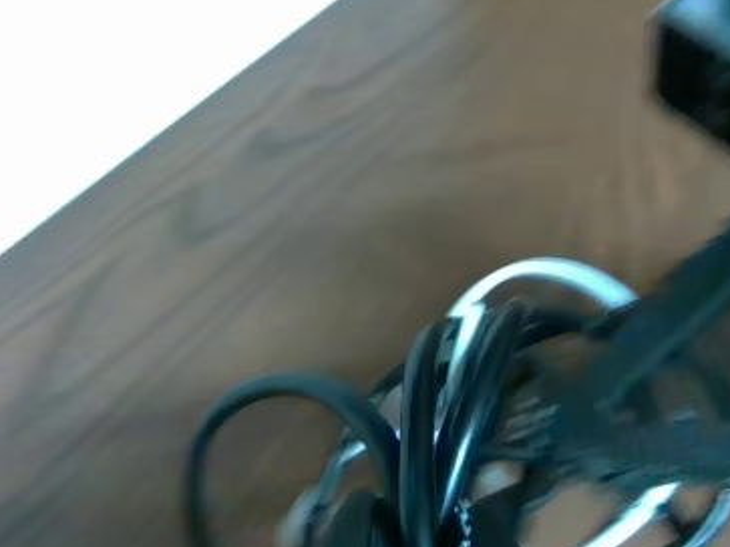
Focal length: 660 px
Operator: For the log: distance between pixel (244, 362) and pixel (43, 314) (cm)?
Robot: 12.4 centimetres
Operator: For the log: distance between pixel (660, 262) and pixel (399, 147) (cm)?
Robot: 19.5 centimetres
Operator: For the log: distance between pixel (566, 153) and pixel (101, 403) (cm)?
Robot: 33.6 centimetres
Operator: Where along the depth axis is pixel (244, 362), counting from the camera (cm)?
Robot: 35.2 centimetres
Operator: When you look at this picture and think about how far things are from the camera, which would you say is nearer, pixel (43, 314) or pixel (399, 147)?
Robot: pixel (43, 314)
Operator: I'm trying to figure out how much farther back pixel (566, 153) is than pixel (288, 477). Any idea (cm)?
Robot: 15.2 centimetres
